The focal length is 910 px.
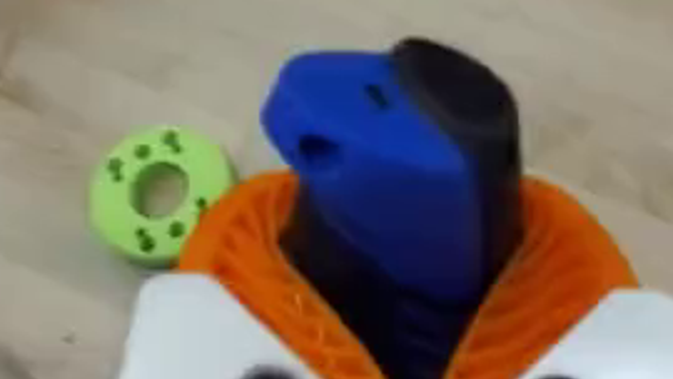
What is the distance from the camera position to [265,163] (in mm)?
578

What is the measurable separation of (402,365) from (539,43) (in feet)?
1.51

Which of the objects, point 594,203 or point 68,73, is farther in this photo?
point 68,73

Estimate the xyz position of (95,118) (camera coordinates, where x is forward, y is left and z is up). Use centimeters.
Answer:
(61.1, 15.8, 4.7)

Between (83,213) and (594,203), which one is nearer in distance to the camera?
(594,203)

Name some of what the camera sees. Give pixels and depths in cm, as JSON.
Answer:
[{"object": "screwdriver", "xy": [380, 163], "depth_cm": 14.1}]

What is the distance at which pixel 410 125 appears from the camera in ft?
0.47

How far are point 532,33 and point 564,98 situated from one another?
0.05 m

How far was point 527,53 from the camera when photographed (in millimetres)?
580

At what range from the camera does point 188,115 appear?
23.66 inches

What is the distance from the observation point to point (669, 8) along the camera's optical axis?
1.888 feet

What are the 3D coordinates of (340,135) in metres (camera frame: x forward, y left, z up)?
(0.143, -0.001, 0.008)

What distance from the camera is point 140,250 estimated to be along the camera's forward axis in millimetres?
552

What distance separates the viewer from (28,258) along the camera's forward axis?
58.4 cm

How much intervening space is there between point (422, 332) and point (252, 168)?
433 millimetres

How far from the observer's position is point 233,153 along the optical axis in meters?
0.59

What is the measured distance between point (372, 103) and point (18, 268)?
485 mm
